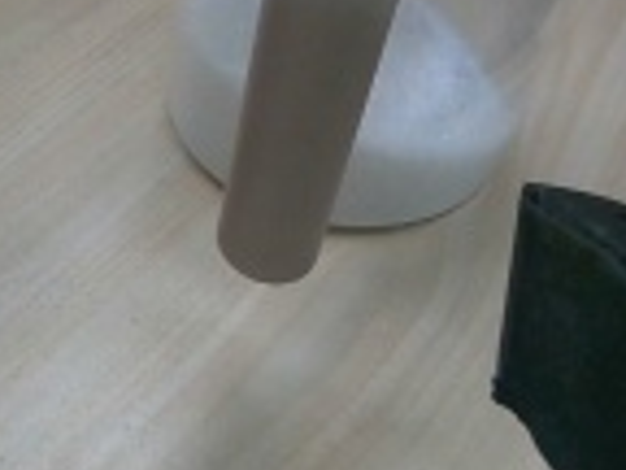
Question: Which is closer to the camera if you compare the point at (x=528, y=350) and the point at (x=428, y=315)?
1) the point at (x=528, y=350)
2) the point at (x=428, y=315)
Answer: 1

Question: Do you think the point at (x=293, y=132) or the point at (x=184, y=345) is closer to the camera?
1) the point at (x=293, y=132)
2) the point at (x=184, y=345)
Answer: 1

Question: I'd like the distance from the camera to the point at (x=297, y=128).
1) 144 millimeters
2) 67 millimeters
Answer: 1

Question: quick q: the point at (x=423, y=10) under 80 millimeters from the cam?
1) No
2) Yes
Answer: 1

